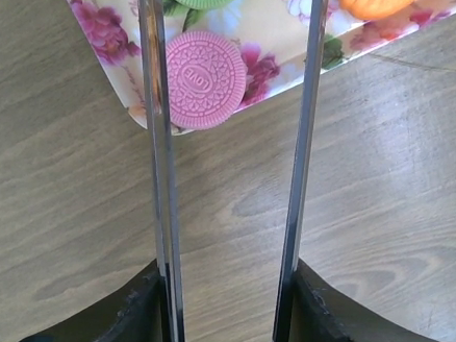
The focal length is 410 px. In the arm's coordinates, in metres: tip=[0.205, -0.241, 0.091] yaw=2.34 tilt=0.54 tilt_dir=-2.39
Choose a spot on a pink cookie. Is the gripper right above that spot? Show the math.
Pink cookie: at (205, 65)
Going straight down, the gripper lands at: (226, 199)
Gap right in the image ≈ -0.009 m
Gap up in the image ≈ 0.070 m
Image right, in the arm's axes = (cos(yaw), sin(yaw)) = (cos(2.34), sin(2.34)) = (-0.696, 0.718)
Image up, in the arm's axes = (-sin(yaw), cos(yaw)) = (-0.718, -0.696)
Move = gap right × image right + gap up × image up = -0.009 × (-0.696, 0.718) + 0.070 × (-0.718, -0.696) = (-0.044, -0.055) m
Target = tip + move = (0.205, -0.241) + (-0.044, -0.055) = (0.161, -0.296) m
Length of the move = √((-0.044)² + (-0.055)²) = 0.070 m
Lined up (within 0.02 m)? 0.070 ≥ 0.02, so no
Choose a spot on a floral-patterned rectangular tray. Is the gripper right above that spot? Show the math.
Floral-patterned rectangular tray: at (266, 20)
Going straight down, the gripper lands at: (226, 199)
Gap right in the image ≈ 0.019 m
Gap up in the image ≈ 0.090 m
Image right, in the arm's axes = (cos(yaw), sin(yaw)) = (cos(2.34), sin(2.34)) = (-0.696, 0.718)
Image up, in the arm's axes = (-sin(yaw), cos(yaw)) = (-0.718, -0.696)
Move = gap right × image right + gap up × image up = 0.019 × (-0.696, 0.718) + 0.090 × (-0.718, -0.696) = (-0.078, -0.049) m
Target = tip + move = (0.205, -0.241) + (-0.078, -0.049) = (0.127, -0.290) m
Length of the move = √((-0.078)² + (-0.049)²) = 0.092 m
Lined up (within 0.02 m)? 0.092 ≥ 0.02, so no
